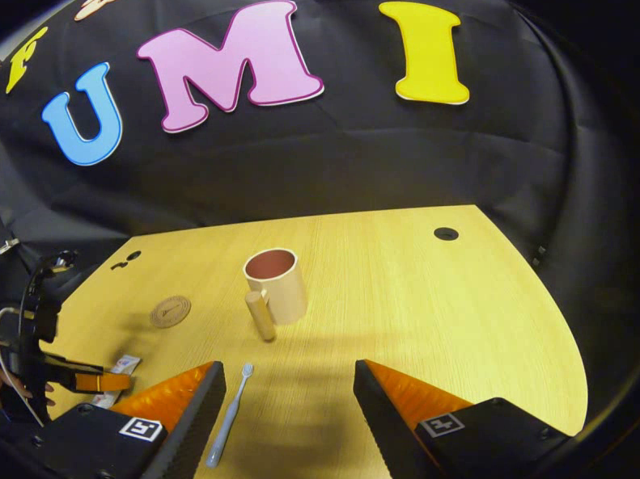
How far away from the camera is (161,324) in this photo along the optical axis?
37.6 centimetres

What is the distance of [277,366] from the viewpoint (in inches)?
11.29

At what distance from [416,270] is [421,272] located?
0.037 ft

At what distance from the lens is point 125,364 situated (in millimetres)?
287

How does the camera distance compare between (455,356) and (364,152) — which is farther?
(364,152)

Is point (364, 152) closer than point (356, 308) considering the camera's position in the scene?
No

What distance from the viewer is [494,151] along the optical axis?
18.35 inches

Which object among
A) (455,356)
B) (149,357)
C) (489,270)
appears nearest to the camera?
(455,356)

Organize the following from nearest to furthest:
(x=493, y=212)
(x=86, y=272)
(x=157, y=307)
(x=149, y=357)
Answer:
(x=149, y=357) < (x=157, y=307) < (x=493, y=212) < (x=86, y=272)

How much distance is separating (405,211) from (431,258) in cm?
19.8

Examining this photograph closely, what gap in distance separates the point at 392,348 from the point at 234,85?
1.865 ft

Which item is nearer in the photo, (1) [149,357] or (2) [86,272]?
(1) [149,357]

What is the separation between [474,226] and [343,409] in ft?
1.511

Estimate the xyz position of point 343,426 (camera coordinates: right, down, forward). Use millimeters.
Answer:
(33, 218, 202)

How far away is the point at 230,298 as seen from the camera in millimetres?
419

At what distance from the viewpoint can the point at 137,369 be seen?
0.930 ft

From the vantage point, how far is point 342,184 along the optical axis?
576 mm

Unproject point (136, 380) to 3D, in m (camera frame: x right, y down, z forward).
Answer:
(-0.269, 0.245, 0.263)

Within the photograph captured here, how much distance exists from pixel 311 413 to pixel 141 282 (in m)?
0.521

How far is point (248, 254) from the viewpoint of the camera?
542 mm

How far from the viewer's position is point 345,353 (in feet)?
0.960

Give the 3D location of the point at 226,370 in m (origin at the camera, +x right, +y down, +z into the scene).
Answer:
(-0.118, 0.197, 0.287)

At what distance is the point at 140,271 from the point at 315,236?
464mm
